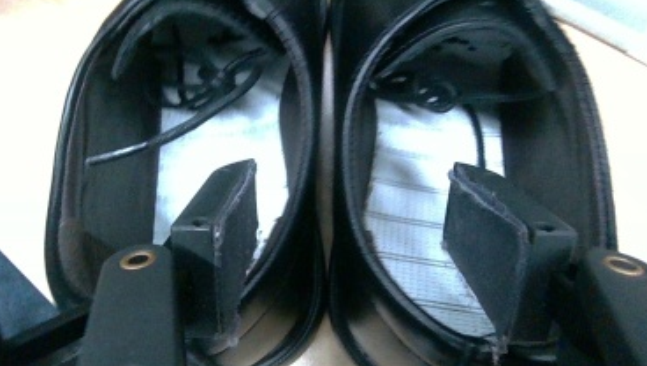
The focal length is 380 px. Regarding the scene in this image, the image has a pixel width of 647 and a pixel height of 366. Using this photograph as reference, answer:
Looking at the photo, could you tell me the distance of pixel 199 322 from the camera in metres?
0.077

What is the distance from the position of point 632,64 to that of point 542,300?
8.47 inches

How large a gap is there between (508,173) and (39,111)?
261mm

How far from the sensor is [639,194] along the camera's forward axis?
19.6 centimetres

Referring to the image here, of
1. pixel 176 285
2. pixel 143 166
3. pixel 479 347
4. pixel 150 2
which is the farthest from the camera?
pixel 143 166

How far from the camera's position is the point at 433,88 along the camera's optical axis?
0.654 ft

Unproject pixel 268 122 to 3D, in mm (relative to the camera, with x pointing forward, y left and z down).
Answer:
(211, 31, -34)

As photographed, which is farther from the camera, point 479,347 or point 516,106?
point 516,106

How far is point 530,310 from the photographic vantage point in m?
0.076

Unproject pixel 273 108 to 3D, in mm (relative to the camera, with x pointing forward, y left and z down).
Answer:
(213, 28, -42)

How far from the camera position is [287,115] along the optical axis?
0.207 metres

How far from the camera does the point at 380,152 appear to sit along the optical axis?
8.05 inches

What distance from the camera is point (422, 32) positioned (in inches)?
6.18

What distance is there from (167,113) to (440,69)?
14.9 centimetres

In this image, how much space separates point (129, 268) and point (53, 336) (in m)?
0.018

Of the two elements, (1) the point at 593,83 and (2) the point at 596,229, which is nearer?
(2) the point at 596,229

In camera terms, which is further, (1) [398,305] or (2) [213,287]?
(1) [398,305]

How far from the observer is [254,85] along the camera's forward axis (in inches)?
8.48

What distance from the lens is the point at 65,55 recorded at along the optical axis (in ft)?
0.741

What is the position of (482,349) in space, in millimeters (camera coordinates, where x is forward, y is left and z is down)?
(85, -35, 36)

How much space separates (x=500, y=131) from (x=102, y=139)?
198mm

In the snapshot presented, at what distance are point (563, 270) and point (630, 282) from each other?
0.45 inches

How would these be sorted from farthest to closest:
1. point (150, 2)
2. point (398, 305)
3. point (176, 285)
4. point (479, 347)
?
point (150, 2)
point (398, 305)
point (479, 347)
point (176, 285)
